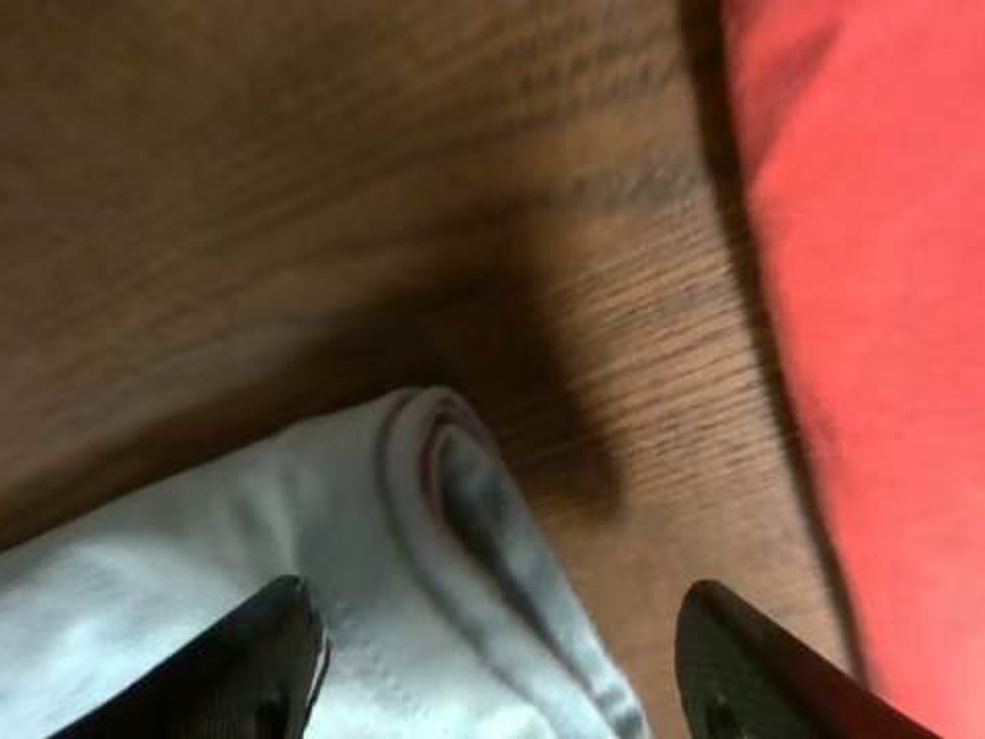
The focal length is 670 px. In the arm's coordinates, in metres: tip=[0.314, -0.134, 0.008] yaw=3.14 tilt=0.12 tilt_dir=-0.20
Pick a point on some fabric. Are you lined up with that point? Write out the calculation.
Fabric: at (366, 503)
Spot straight below the gripper: (494, 606)
Error right in the picture ≈ -0.018 m
Error up in the picture ≈ 0.016 m
Picture right, in the arm's axes = (cos(yaw), sin(yaw)) = (cos(3.14), sin(3.14)) = (-1.000, 0.002)
Picture up, in the arm's axes = (-sin(yaw), cos(yaw)) = (-0.002, -1.000)
Move = error right · picture right + error up · picture up = -0.018 · (-1.000, 0.002) + 0.016 · (-0.002, -1.000) = (0.018, -0.016) m
Target = tip + move = (0.314, -0.134) + (0.018, -0.016) = (0.332, -0.150) m
Distance to move = √(0.018² + (-0.016)²) = 0.024 m
Lined up (within 0.02 m)? 0.024 ≥ 0.02, so no
